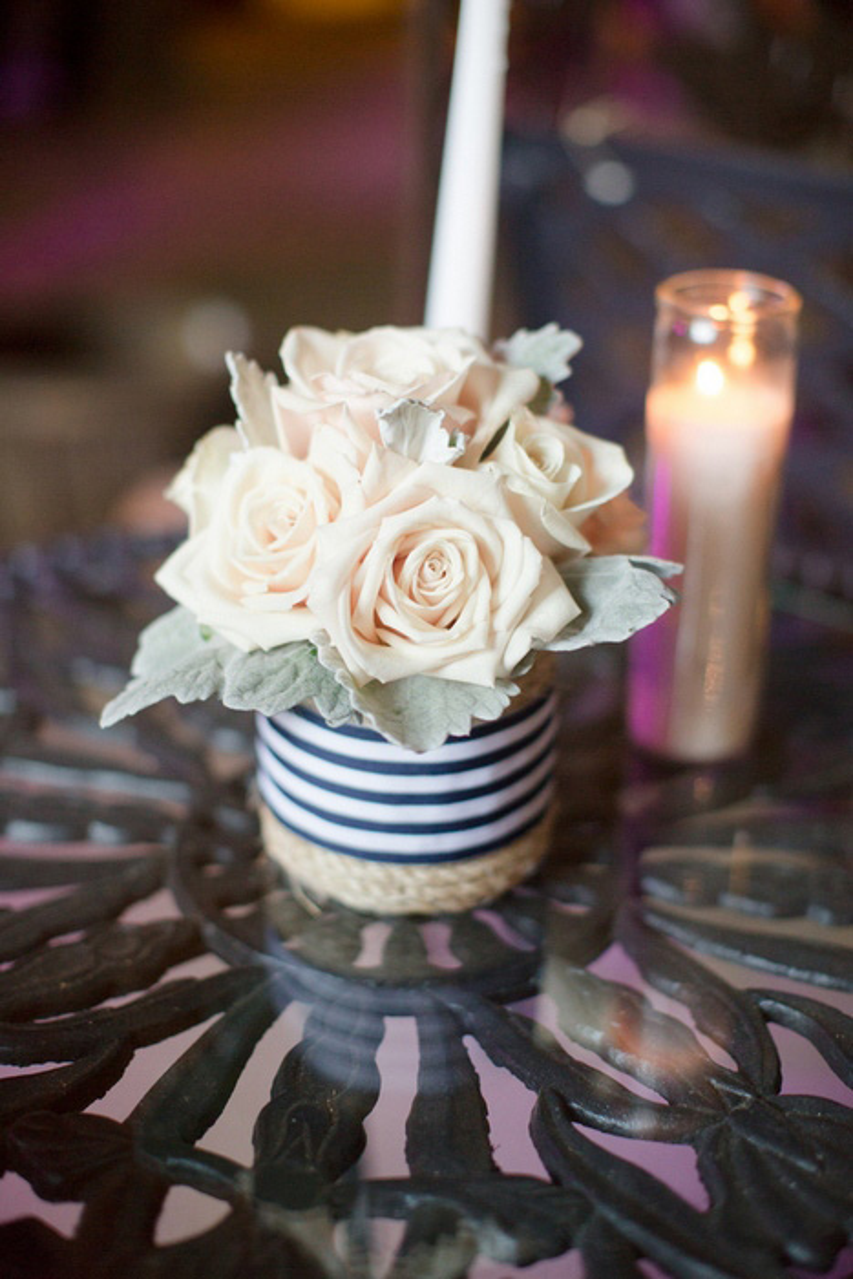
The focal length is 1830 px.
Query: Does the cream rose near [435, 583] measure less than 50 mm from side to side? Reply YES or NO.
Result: NO
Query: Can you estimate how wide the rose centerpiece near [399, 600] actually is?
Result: 194 mm
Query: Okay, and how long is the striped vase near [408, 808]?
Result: 102 mm
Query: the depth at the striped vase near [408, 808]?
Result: 634 mm
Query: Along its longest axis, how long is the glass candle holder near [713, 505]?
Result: 200 mm
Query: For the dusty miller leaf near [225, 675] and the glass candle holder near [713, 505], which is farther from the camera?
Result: the glass candle holder
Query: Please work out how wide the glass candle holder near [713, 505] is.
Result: 52 mm
